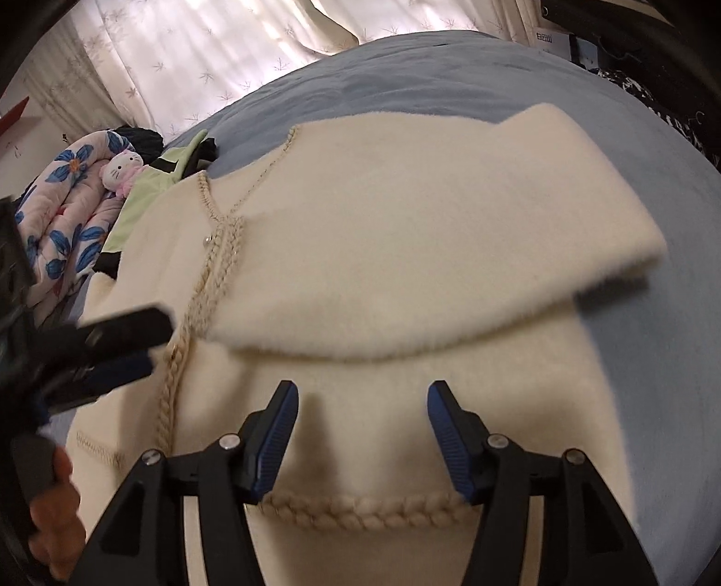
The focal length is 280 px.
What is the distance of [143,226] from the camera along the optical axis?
35.1cm

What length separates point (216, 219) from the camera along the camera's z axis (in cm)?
28.7

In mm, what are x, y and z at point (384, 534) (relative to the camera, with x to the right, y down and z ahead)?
(9, 93, 80)

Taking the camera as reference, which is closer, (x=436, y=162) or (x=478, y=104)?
(x=436, y=162)

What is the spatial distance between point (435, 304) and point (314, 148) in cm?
25.6

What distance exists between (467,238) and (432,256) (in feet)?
0.075

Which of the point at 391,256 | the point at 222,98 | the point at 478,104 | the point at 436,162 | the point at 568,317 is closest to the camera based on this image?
the point at 568,317

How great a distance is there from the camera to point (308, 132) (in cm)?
32.4

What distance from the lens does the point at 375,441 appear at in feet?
0.356

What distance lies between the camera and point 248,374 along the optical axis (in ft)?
0.490

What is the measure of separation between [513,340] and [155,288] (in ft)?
1.095

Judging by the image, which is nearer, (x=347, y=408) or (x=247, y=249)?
(x=347, y=408)

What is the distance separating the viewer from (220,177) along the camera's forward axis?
385mm

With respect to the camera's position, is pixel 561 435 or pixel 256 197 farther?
pixel 256 197

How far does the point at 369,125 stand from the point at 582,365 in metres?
0.308

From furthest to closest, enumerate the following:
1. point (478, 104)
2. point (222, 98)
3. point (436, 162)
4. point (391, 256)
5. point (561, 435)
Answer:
point (222, 98), point (478, 104), point (436, 162), point (391, 256), point (561, 435)

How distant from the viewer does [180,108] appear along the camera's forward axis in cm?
88.0

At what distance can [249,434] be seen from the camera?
0.077m

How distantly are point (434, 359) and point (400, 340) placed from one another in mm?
18

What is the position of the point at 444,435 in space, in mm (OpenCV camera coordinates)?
(29, 49, 86)

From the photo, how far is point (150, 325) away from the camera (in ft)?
0.334

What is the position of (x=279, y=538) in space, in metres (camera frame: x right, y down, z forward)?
(-0.037, 0.107, 0.086)

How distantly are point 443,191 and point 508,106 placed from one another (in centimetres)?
22.5
